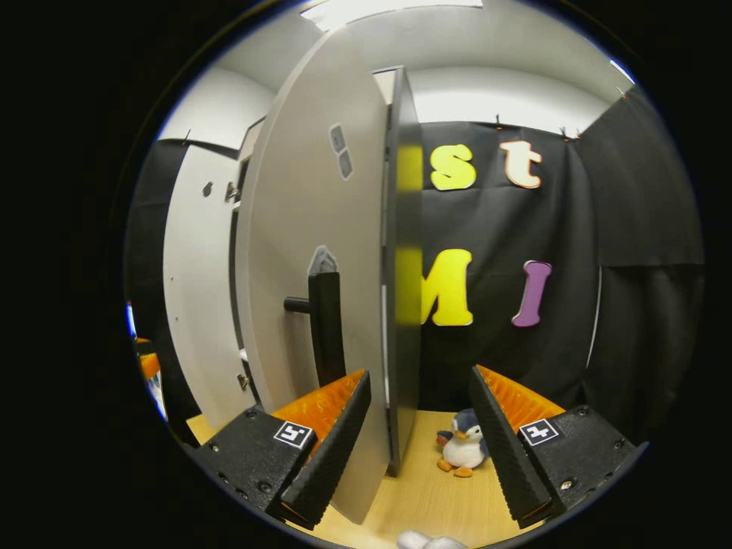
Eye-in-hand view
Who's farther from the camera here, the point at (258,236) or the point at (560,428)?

the point at (258,236)

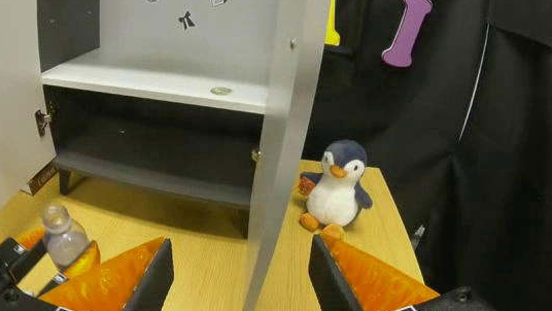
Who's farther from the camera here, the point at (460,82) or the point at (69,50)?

the point at (460,82)

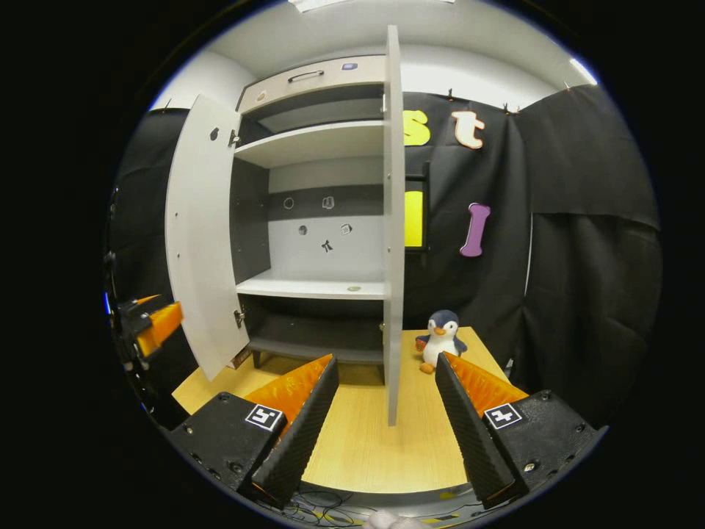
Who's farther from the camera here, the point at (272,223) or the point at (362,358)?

the point at (272,223)

